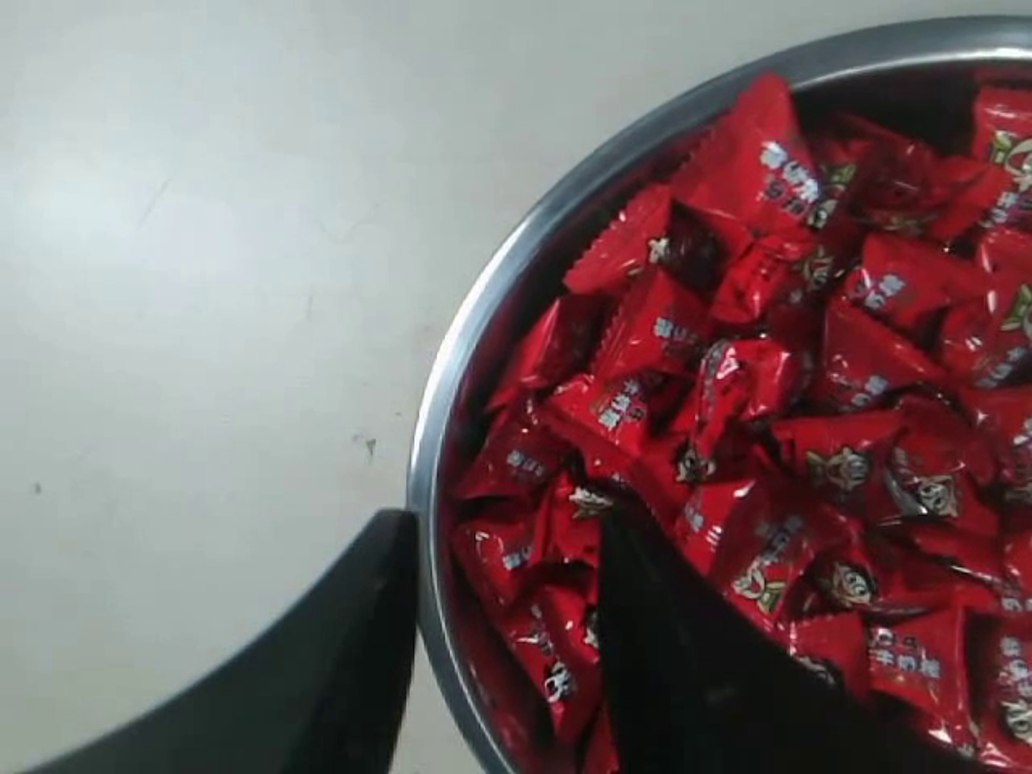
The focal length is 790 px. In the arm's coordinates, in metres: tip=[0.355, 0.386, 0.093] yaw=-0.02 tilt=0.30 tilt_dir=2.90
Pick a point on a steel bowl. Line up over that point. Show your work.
Steel bowl: at (908, 73)
Going straight down, the gripper lands at: (600, 394)
Gap right in the image: about 0.057 m
Gap up in the image: about 0.075 m
Image right, in the arm's axes = (cos(yaw), sin(yaw)) = (cos(-0.02), sin(-0.02)) = (1.000, -0.020)
Image up, in the arm's axes = (-sin(yaw), cos(yaw)) = (0.020, 1.000)
Move = gap right * image right + gap up * image up = 0.057 * (1.000, -0.020) + 0.075 * (0.020, 1.000) = (0.059, 0.074) m
Goal = tip + move = (0.355, 0.386) + (0.059, 0.074) = (0.414, 0.460) m
Distance to move = sqrt(0.059^2 + 0.074^2) = 0.095 m
Already lined up (within 0.02 m)? 0.095 >= 0.02, so no
